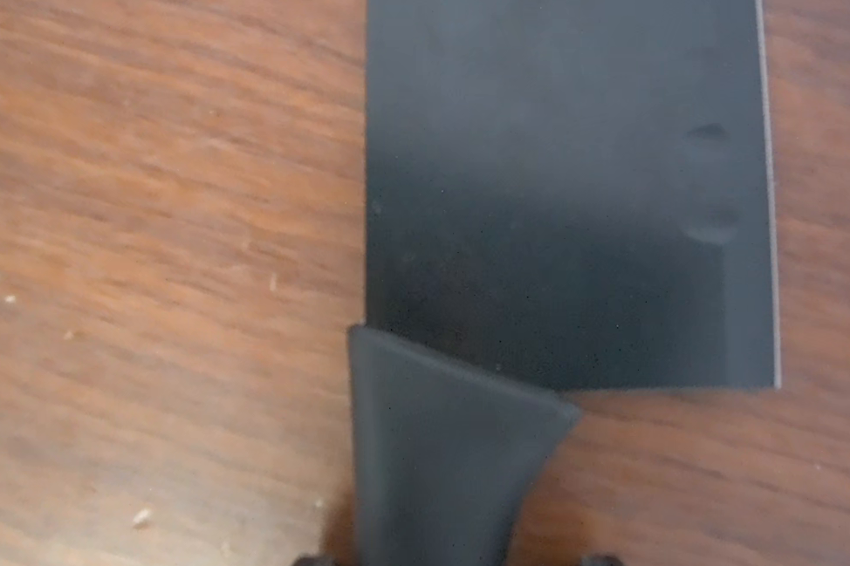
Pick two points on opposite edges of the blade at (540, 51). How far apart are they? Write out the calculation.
Actual size ~ 6.7 cm
Edge pixels: (367, 51), (761, 51)
Size in the image = 761 - 367 = 394 px
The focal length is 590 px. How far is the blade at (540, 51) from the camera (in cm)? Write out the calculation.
Distance = focal length * actual size / size in the image = 590 * 6.7 / 394 = 10.0 cm
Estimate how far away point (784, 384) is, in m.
0.10
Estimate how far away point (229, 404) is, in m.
0.10
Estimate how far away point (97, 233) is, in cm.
9.9
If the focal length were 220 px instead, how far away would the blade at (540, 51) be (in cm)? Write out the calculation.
Distance = focal length * actual size / size in the image = 220 * 6.7 / 394 = 3.7 cm
